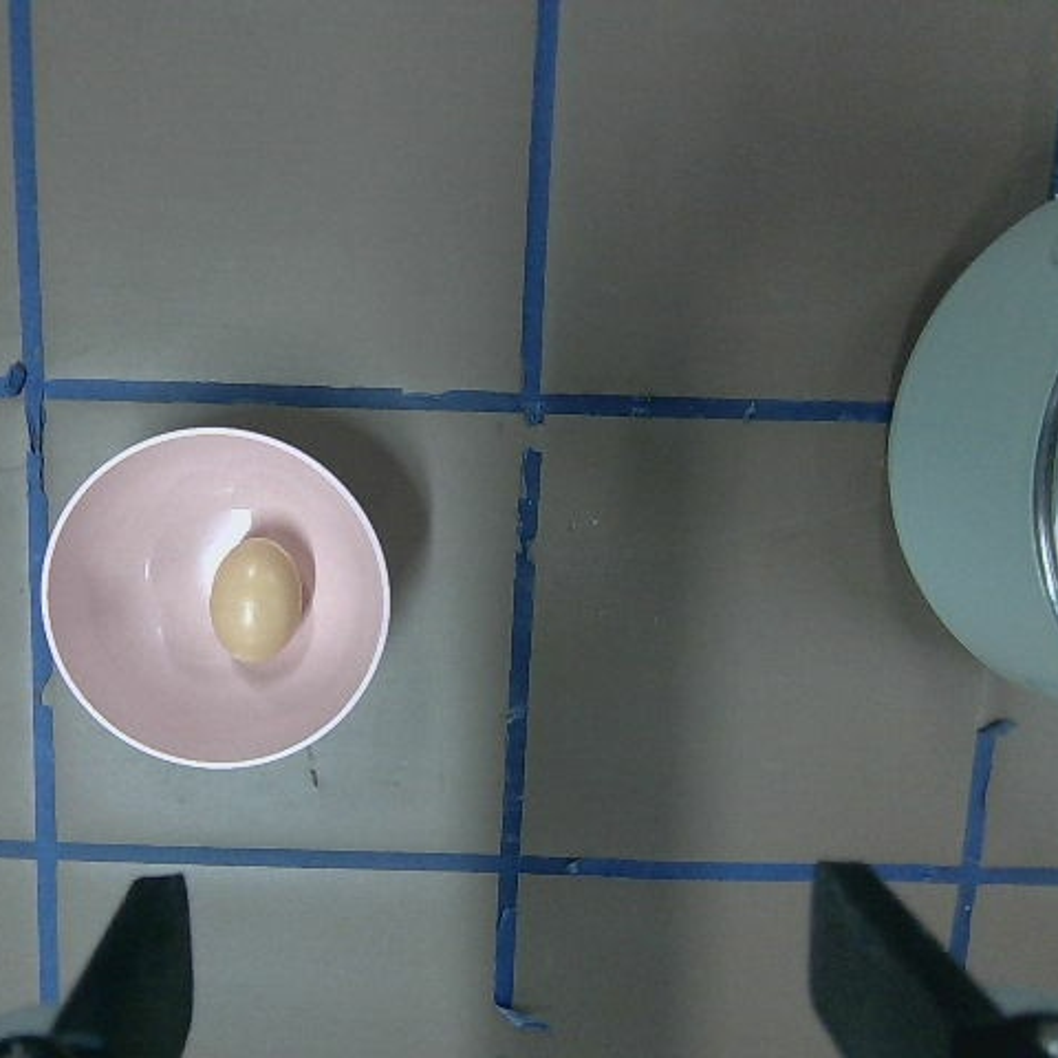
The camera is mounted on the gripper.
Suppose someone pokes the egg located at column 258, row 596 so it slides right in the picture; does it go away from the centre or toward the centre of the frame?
toward the centre
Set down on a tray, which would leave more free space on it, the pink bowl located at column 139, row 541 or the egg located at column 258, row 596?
the egg
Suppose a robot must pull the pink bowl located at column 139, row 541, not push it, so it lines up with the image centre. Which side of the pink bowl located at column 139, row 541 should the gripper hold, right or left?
right
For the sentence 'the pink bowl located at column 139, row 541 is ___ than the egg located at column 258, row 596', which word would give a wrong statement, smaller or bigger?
smaller
